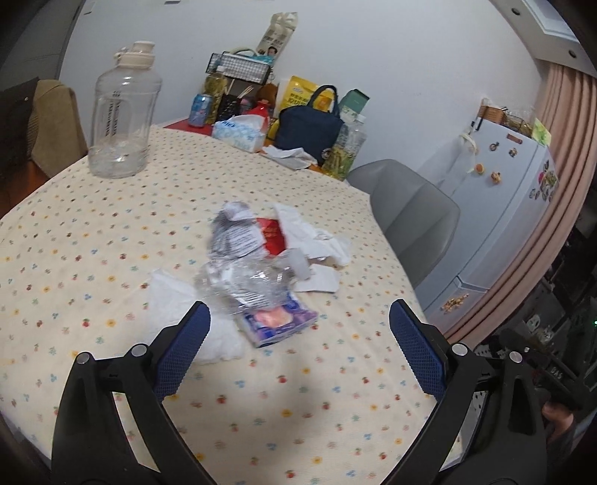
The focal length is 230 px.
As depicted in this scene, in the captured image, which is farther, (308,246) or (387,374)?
(308,246)

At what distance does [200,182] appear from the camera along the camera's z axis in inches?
14.68

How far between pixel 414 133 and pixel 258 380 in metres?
1.30

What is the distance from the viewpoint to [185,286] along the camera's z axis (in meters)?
0.19

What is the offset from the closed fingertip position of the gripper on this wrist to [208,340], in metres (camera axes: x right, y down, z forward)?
(-0.074, 0.049, 0.036)

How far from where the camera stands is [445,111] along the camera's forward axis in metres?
0.95

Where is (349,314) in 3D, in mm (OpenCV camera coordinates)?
(63, 93, 269)

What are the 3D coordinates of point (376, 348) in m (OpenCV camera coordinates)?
(0.093, 0.130, 0.239)

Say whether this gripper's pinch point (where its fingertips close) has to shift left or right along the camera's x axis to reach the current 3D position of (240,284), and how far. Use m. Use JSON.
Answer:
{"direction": "left", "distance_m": 0.052}

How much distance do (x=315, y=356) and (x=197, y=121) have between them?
0.76 meters

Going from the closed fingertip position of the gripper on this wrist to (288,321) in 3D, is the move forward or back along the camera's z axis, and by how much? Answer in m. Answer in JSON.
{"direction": "forward", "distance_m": 0.078}

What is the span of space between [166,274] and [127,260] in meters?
0.05

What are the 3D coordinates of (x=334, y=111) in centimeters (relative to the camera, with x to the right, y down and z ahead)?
(13.7, -48.5, 77.1)

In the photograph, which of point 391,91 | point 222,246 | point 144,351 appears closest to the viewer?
point 144,351

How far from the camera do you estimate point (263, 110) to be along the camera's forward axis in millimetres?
674

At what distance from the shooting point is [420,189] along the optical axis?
0.77m

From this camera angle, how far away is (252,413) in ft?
0.45

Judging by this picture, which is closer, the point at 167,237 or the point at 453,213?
the point at 167,237

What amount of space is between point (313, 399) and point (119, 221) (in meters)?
0.29

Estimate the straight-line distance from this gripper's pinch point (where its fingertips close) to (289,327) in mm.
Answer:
83

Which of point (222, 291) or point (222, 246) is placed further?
point (222, 246)

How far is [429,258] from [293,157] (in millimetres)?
545

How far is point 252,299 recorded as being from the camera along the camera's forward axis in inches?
7.62

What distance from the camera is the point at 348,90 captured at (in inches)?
35.92

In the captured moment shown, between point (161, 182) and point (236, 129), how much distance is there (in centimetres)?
32.7

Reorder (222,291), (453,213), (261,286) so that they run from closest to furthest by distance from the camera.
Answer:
(222,291) → (261,286) → (453,213)

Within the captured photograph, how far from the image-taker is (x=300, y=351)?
20.2cm
